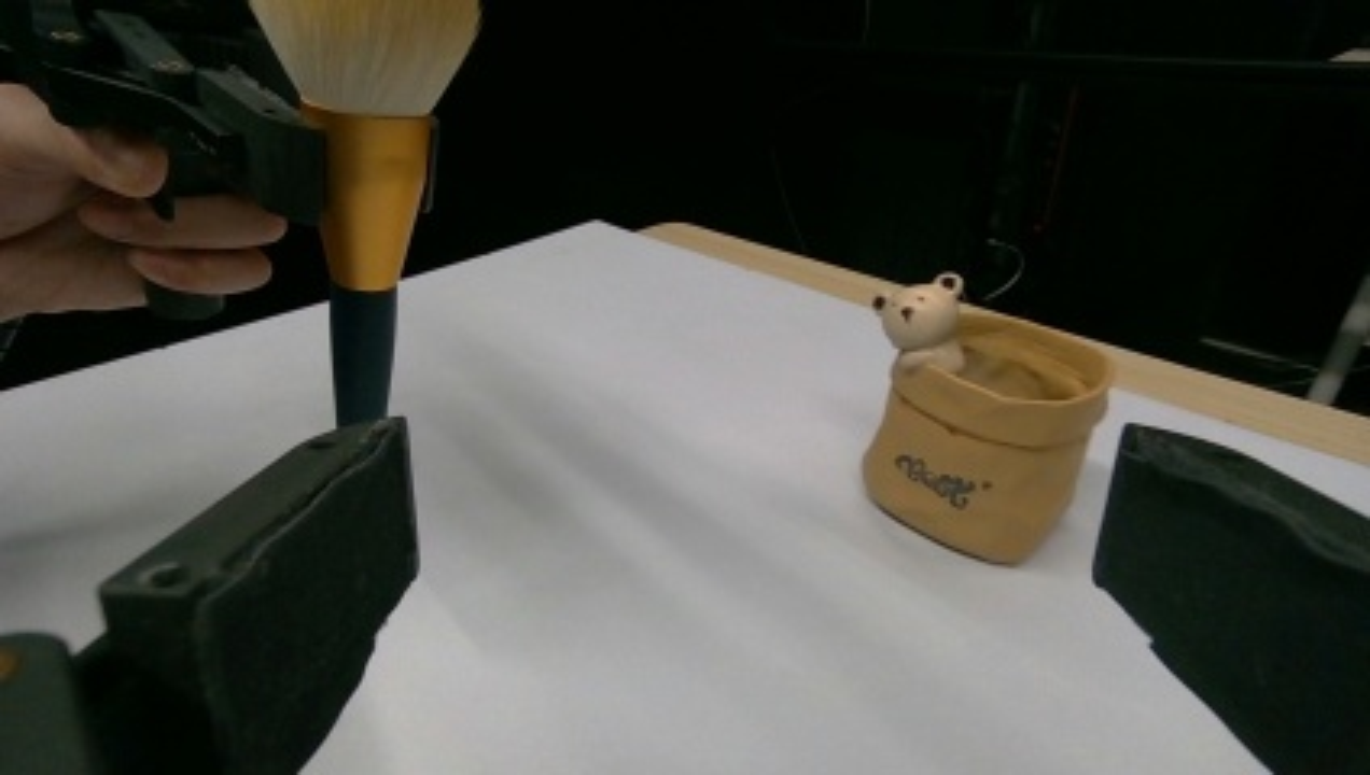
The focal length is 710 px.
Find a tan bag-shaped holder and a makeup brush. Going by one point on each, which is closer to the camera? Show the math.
Tan bag-shaped holder: at (974, 460), depth ≈ 25.7 cm
Makeup brush: at (373, 53), depth ≈ 14.9 cm
Compare the depths: 14.9 < 25.7
Answer: makeup brush
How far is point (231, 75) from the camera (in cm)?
16.8
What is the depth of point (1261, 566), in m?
0.068
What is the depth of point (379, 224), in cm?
17.5
